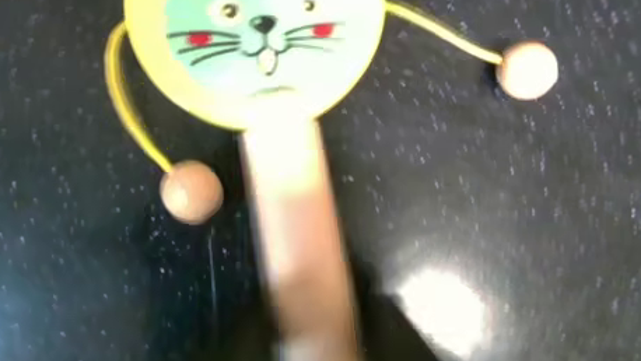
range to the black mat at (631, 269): 0.109m
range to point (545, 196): 0.106m
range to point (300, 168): 0.091m
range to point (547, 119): 0.106m
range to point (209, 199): 0.093m
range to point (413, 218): 0.104m
